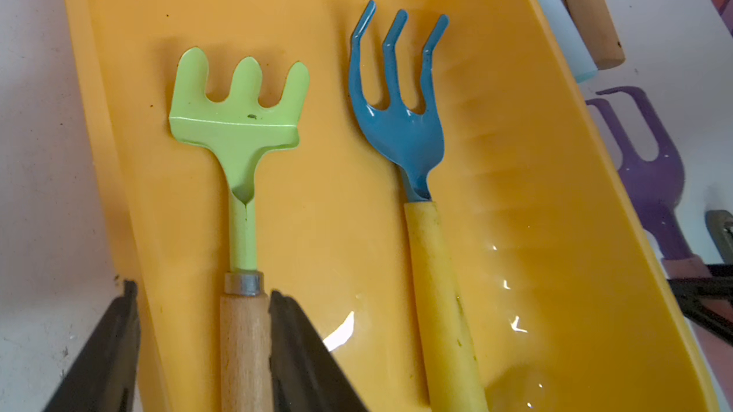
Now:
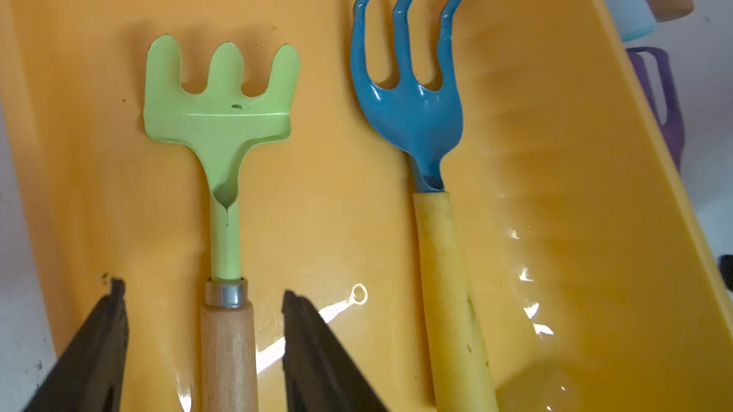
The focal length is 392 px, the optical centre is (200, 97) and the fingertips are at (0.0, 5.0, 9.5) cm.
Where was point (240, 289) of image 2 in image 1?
[257, 279]
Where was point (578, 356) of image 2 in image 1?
[552, 358]
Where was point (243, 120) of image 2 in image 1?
[258, 129]
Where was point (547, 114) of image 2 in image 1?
[515, 137]
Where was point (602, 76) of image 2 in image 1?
[559, 104]
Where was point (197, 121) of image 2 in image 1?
[217, 128]
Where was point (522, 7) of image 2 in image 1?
[490, 45]
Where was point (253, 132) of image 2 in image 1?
[266, 140]
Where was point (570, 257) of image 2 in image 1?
[541, 265]
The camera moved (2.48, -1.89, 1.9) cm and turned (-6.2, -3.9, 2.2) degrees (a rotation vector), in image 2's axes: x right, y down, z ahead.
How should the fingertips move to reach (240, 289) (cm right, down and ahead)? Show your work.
In image 1: (257, 279)
Lens distortion: small
Without the rotation = (257, 279) rotated by (6.2, 3.9, -2.2) degrees = (288, 229)
Parallax in y = 229 - 289 = -60 px
Pixels from centre = 229 - 97 = 132 px
Depth = (focal length × move down - pixels from centre × move ahead) / parallax = (392 × (-1.89) - 132 × 1.9) / (-60) = (-740.88 - 250.8) / (-60) = -991.68 / (-60) = 16.5 cm
Right of the camera ≈ 1.7 cm
Down from the camera ≈ 7.6 cm
From the fingertips = (right, down, depth) - fingertips = (1.7, 7.6, 16.5) - (0.0, 5.0, 9.5) = (1.7, 2.6, 7.0) cm
If I closed now, would that point be between the fingertips? no
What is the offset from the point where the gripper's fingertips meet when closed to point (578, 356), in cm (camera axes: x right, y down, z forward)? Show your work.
In image 1: (552, 358)
Lens distortion: small
Without the rotation = (552, 358) rotated by (6.2, 3.9, -2.2) degrees = (588, 301)
Parallax in y = 301 - 356 = -55 px
Pixels from centre = 301 - 97 = 204 px
Depth = (focal length × move down - pixels from centre × move ahead) / parallax = (392 × (-1.89) - 204 × 1.9) / (-55) = (-740.88 - 387.6) / (-55) = -1128.48 / (-55) = 20.5 cm
Right of the camera ≈ 19.9 cm
Down from the camera ≈ 12.7 cm
From the fingertips = (right, down, depth) - fingertips = (19.9, 12.7, 20.5) - (0.0, 5.0, 9.5) = (19.9, 7.7, 11.0) cm
If I closed now, would that point be between the fingertips? no
